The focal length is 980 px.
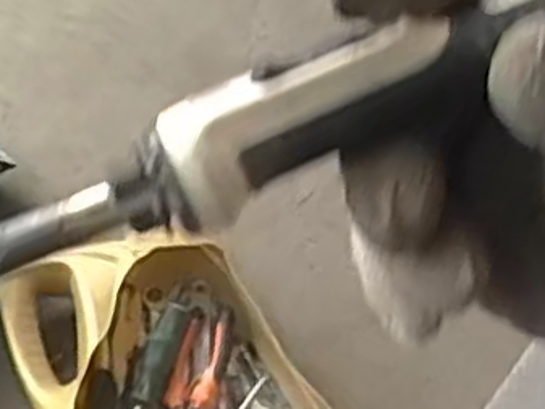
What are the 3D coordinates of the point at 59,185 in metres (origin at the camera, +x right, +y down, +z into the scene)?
(-0.221, -0.020, 0.999)

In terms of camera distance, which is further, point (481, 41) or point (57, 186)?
point (57, 186)

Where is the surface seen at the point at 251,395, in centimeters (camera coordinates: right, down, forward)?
(-1.8, 16.4, 83.2)

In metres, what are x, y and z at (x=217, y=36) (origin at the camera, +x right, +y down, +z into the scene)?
(-0.061, -0.186, 1.088)

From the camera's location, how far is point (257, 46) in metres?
1.086

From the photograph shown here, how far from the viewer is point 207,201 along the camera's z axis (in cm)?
22.6

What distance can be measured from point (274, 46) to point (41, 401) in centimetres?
50.2

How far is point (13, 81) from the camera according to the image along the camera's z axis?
108.5 cm

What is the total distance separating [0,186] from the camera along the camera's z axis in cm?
99.0

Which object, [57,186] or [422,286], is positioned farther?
[57,186]

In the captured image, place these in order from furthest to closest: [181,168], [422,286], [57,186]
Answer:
[57,186], [422,286], [181,168]

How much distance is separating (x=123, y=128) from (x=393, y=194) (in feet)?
2.672

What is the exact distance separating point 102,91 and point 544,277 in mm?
848

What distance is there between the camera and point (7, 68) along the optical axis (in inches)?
43.24

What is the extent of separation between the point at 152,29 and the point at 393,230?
895 mm

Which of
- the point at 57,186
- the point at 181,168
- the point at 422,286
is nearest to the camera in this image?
the point at 181,168

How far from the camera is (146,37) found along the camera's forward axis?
1092 millimetres

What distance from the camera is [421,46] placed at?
23.3 cm

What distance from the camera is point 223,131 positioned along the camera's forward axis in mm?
226

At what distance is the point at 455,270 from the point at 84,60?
91.9cm

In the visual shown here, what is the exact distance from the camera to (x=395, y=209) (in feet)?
0.782

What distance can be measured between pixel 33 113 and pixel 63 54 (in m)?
0.103
